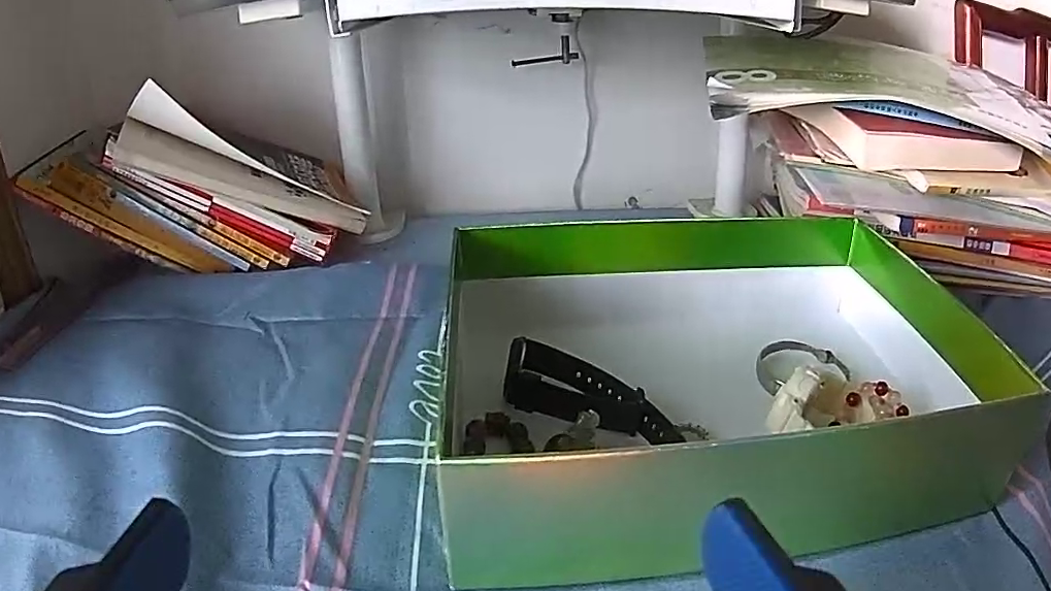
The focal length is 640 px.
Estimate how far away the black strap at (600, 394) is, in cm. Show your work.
Real size ≈ 8.0 cm
Edge pixels: (507, 369), (660, 411)
Apparent size = √((660 − 507)² + (411 − 369)²) = 159 px
Depth = focal length × real size / apparent size = 640 × 8.0 / 159 = 32.2 cm
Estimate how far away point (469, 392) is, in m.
0.34
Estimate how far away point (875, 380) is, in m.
0.32
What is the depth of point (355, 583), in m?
0.24
